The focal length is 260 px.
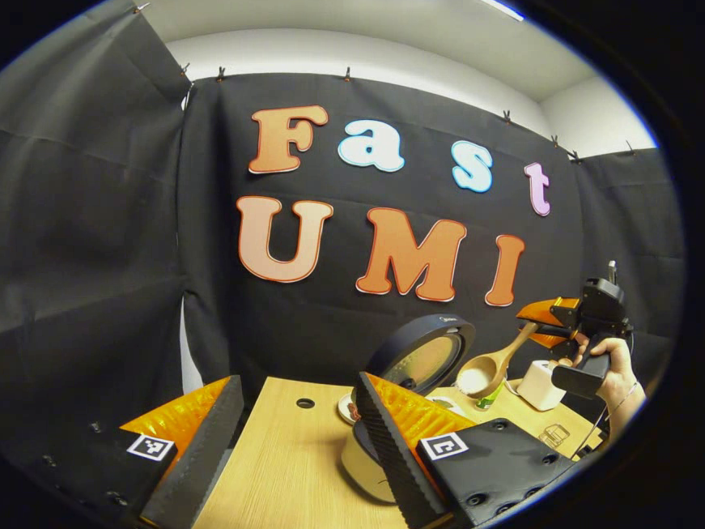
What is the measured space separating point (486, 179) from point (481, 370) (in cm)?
84.6

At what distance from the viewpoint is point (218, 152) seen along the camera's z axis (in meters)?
0.81

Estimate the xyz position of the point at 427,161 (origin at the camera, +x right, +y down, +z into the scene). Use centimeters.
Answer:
(29.2, -41.6, 85.1)

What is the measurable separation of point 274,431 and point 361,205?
805 millimetres

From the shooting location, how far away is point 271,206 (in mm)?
817

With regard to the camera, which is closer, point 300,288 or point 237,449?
point 237,449

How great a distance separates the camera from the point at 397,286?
2.846 feet

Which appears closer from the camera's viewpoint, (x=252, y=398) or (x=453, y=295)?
(x=453, y=295)

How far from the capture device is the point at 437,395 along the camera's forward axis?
2.626 ft

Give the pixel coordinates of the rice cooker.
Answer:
(363,472)

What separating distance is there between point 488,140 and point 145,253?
1362 millimetres

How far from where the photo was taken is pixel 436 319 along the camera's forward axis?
39.1 centimetres

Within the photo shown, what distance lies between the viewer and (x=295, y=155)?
0.81m

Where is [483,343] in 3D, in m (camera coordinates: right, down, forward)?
(0.561, 0.357, 0.929)

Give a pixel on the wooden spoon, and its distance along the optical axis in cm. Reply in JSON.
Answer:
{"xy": [489, 370], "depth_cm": 32.2}

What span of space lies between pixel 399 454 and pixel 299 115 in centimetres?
102.3

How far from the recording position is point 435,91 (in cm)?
85.5

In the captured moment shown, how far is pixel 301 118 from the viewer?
796 millimetres
